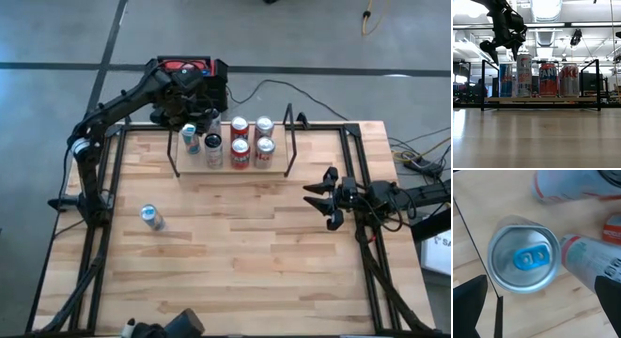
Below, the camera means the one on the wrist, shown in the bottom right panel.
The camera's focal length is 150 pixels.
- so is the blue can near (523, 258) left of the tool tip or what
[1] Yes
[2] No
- 1
